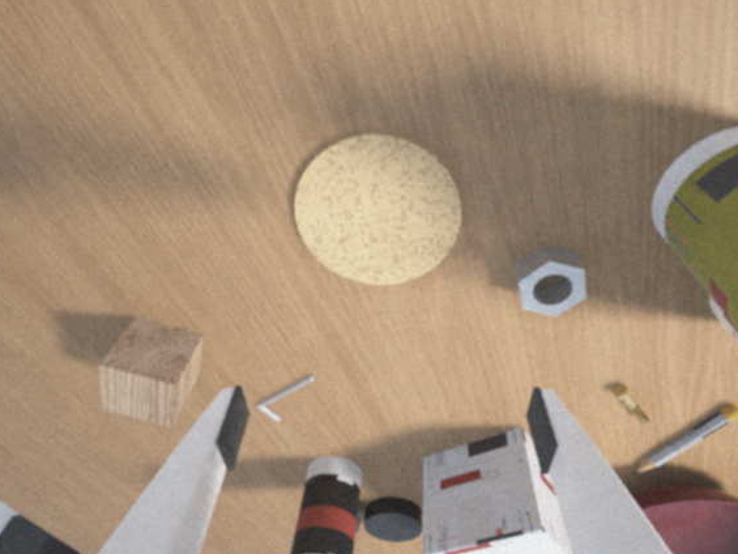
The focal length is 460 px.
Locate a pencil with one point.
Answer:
(691,437)

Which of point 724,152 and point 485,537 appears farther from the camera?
point 485,537

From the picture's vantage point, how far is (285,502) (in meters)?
0.42

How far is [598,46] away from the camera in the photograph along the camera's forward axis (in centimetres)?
18.8

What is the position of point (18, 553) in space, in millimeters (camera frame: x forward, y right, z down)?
(1896, -1426, 1131)

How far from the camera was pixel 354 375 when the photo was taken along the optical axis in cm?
31.5

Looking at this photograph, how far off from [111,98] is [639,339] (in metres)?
0.31

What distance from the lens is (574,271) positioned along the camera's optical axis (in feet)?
0.76

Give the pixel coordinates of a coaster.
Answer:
(378, 208)

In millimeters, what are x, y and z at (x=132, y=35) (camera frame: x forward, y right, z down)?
(203, -101, -103)

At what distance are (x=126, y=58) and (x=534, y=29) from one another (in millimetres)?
175

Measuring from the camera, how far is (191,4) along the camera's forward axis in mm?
194

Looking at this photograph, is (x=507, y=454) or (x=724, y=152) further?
(x=507, y=454)

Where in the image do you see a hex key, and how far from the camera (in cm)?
(280, 395), 32.9 cm

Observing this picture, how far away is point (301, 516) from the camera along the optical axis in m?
0.34

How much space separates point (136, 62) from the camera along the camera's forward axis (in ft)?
0.69

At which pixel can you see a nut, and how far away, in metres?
(555, 292), 0.251 metres

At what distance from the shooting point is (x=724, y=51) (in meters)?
0.18

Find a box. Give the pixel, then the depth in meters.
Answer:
(497, 520), 0.291 meters

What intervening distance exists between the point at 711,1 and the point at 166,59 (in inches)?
8.71

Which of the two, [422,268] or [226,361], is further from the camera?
[226,361]

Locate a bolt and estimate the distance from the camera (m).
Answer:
[630, 401], 0.295 m

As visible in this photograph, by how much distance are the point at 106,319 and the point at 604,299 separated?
308 mm
